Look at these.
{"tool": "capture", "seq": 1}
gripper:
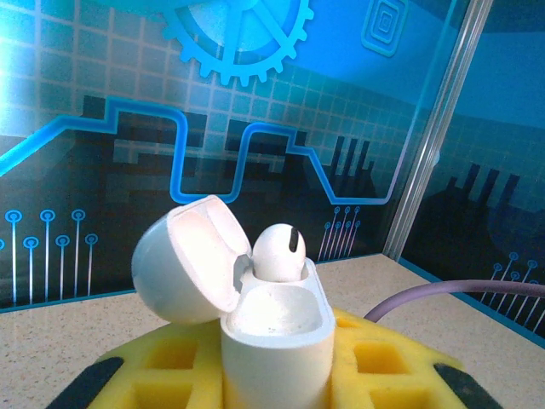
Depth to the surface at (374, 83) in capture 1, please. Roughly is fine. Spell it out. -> twenty-eight inches
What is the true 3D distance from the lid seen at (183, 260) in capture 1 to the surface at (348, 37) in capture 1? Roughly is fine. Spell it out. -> twenty-seven inches
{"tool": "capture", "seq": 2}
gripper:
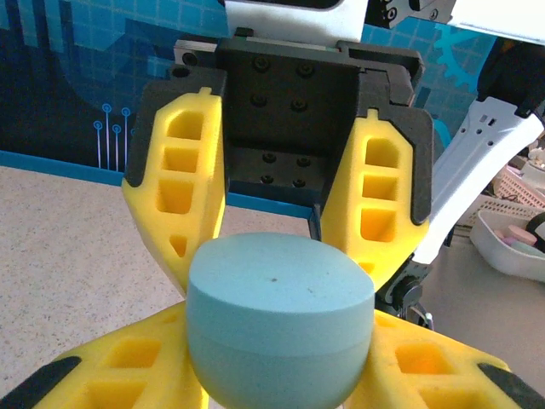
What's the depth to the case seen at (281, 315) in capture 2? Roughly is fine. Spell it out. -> two inches
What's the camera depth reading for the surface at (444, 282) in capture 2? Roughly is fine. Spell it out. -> twenty-four inches
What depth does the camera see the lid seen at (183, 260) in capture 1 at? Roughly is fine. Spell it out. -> two inches
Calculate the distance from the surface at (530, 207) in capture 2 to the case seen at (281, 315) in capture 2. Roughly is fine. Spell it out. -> thirty-six inches
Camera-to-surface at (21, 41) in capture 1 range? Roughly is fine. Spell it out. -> fifteen inches
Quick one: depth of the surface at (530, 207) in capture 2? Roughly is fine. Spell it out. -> thirty inches
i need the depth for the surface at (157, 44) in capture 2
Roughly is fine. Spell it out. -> twenty-three inches
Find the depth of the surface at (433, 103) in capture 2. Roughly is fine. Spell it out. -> twenty-five inches
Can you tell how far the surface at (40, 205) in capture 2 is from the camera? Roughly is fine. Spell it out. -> twenty-two inches
